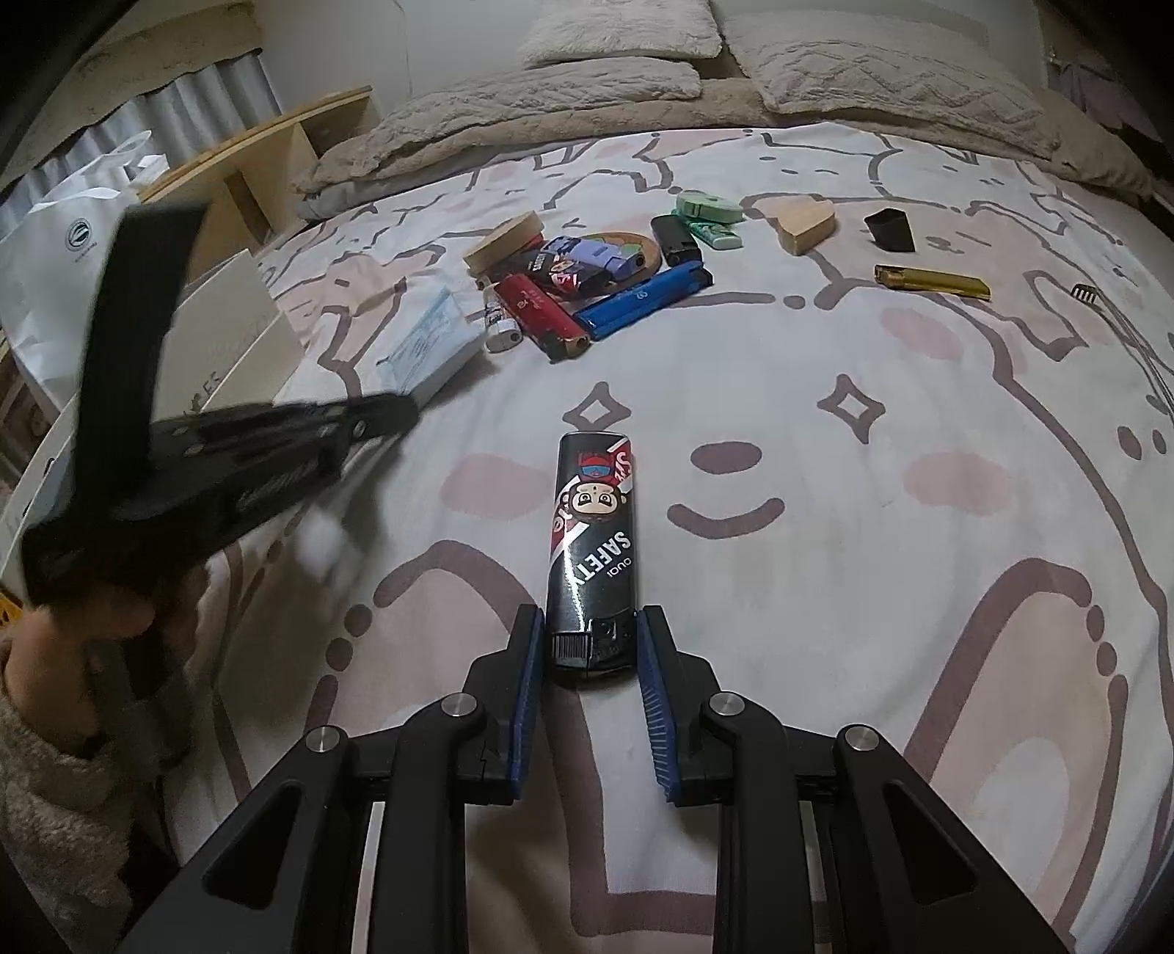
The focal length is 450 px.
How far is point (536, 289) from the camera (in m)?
0.23
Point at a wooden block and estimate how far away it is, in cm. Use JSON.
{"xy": [805, 220], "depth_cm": 22.8}
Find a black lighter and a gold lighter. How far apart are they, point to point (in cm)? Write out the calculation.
Black lighter: pixel (593, 541), depth: about 12.8 cm
Gold lighter: pixel (910, 279), depth: about 18.3 cm
Gap across the image: about 22.4 cm
Depth gap = 18.3 - 12.8 = 5.5 cm
Straight-line distance = sqrt(gap across the image^2 + depth gap^2) = sqrt(22.4^2 + 5.5^2) = 23.1 cm
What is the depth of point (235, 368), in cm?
25.0
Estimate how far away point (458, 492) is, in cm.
16.7
